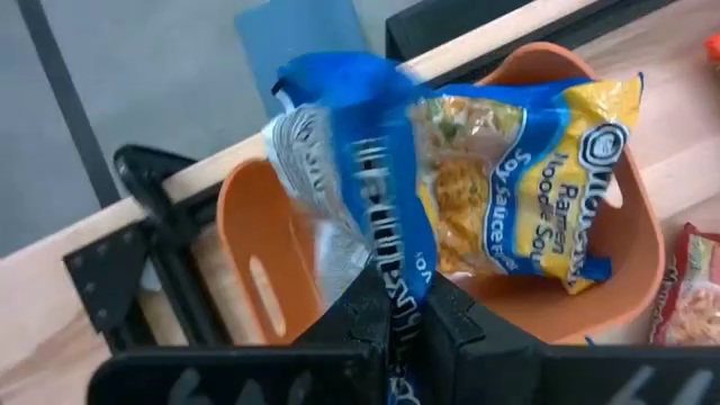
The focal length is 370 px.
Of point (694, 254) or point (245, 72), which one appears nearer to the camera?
point (694, 254)

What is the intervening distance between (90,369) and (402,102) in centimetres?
32.7

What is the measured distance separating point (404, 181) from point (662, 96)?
27.5 centimetres

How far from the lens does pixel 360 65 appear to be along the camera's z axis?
83 mm

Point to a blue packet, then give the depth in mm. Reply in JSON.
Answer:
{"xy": [377, 225], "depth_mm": 77}

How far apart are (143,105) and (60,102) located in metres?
0.27

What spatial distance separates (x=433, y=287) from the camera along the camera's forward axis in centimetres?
8.0

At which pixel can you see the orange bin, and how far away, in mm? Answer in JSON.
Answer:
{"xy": [264, 270], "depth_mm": 211}

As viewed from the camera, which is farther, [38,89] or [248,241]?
[38,89]

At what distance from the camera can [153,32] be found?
3.521ft

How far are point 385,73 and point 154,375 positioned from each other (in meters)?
0.07

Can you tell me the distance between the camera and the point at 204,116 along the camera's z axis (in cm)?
105.1

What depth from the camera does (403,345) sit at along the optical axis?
8.2 cm

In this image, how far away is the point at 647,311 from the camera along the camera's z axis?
0.25m

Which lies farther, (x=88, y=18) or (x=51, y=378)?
(x=88, y=18)

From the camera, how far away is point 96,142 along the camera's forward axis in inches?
42.40

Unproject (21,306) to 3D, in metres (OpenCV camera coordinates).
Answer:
(-0.264, 0.078, 0.280)

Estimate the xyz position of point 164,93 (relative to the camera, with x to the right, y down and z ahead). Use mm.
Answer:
(-582, -329, 1063)

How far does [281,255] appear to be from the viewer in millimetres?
228
